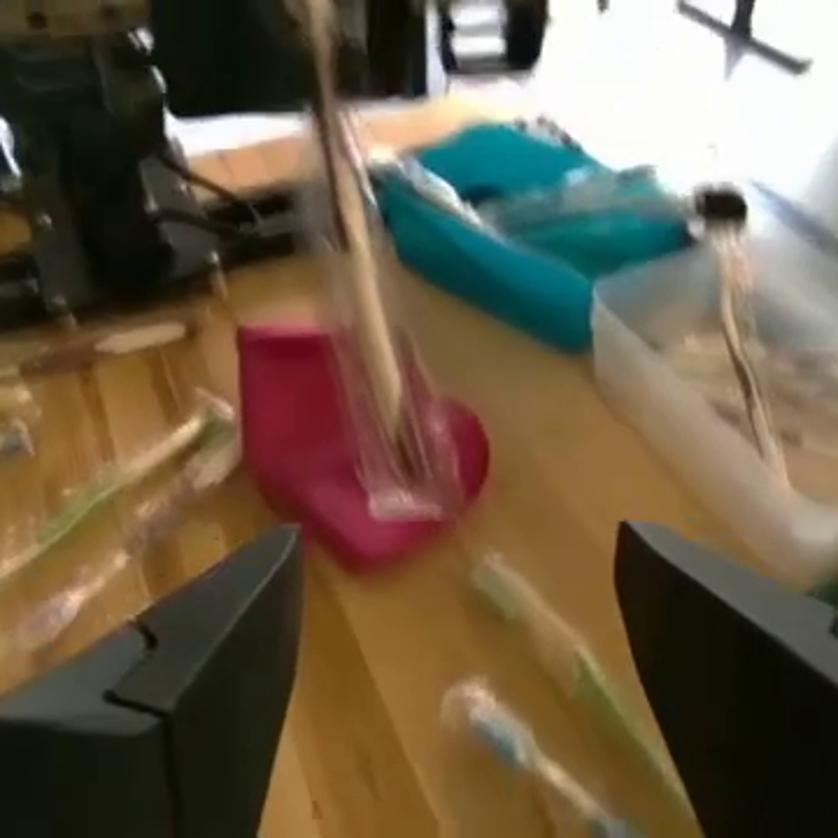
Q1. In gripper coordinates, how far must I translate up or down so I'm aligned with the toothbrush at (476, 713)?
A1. 18.0 centimetres down

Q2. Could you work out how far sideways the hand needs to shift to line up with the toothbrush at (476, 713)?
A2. 2.1 centimetres right

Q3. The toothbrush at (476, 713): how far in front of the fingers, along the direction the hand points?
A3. roughly 16.5 centimetres

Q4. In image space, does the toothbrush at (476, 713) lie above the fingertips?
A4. no

